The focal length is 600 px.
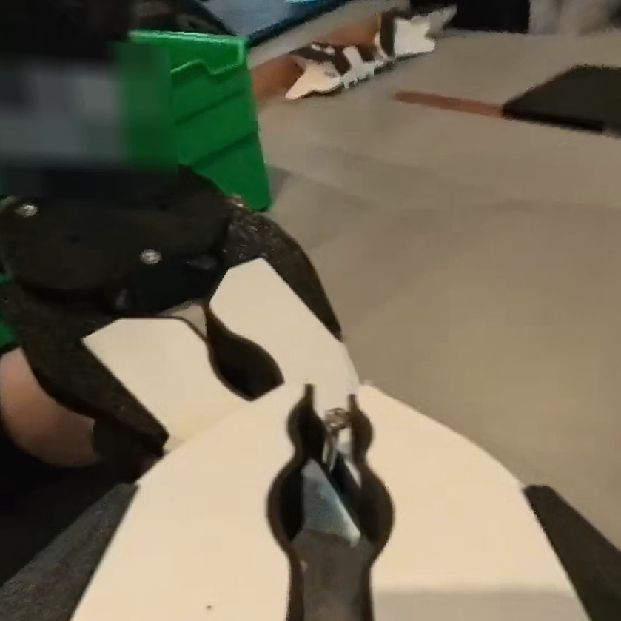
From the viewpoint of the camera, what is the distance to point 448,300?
314 millimetres

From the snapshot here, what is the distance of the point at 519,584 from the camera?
2.77 inches

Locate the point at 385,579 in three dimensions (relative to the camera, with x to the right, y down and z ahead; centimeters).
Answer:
(1.0, 3.6, 7.2)

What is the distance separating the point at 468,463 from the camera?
9.5 centimetres

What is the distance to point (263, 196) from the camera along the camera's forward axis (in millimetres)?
453

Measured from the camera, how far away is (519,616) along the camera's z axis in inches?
2.57

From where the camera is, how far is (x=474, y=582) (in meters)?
0.071

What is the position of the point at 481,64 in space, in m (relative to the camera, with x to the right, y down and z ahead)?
(0.166, -0.219, 0.622)

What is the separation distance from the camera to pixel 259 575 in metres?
0.073

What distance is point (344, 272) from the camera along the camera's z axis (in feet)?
1.192

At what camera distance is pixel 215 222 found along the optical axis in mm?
204
